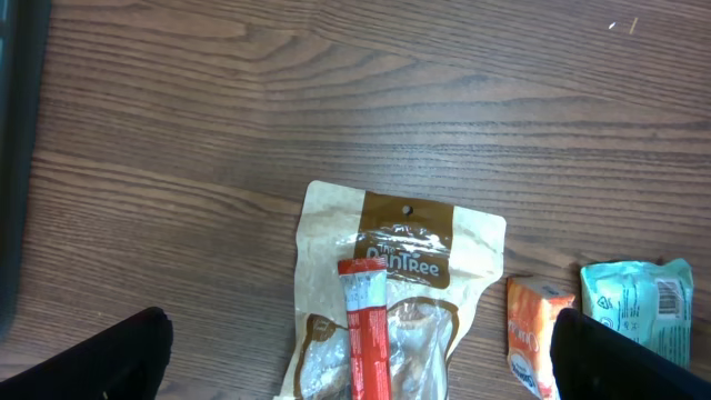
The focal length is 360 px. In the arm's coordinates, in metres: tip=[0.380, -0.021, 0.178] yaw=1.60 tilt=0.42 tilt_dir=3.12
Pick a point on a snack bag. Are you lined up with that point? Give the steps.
Snack bag: pixel (438, 240)
Where the gripper would land: (349, 240)
Offset right in the image ≈ 0.065 m
Offset up in the image ≈ 0.000 m
Image right, in the arm's axes = (cos(yaw), sin(yaw)) = (cos(1.60), sin(1.60)) = (-0.029, 1.000)
Image up, in the arm's axes = (-sin(yaw), cos(yaw)) = (-1.000, -0.029)
Move = offset right * image right + offset up * image up = 0.065 * (-0.029, 1.000) + 0.000 * (-1.000, -0.029) = (-0.002, 0.065) m
Target = tip + move = (0.380, -0.021) + (-0.002, 0.065) = (0.378, 0.044) m
Length of the move = sqrt((-0.002)^2 + 0.065^2) = 0.065 m
Lined up (within 0.02 m)? 0.065 >= 0.02, so no
